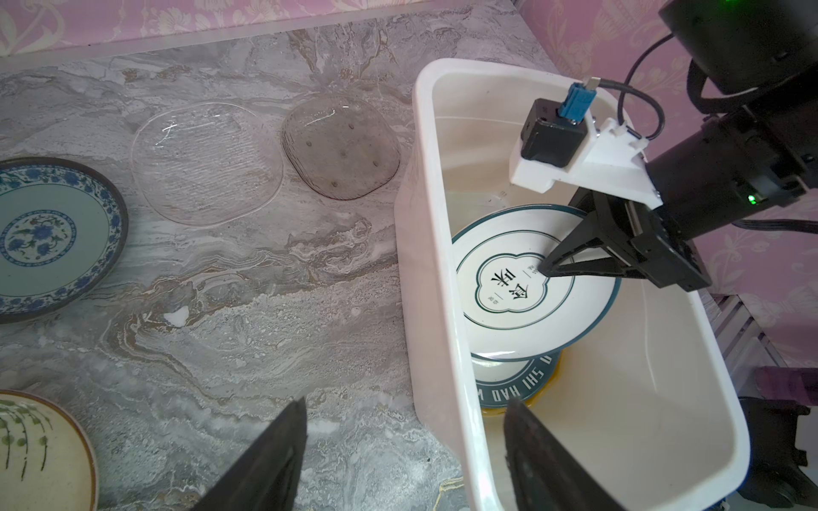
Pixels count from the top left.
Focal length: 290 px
fingertip approach distance the teal plate at x=69, y=267	176 mm
jaw tip to the cream plate at x=529, y=313 distance	231 mm
sideways move to the teal plate at x=69, y=267	323 mm to the left
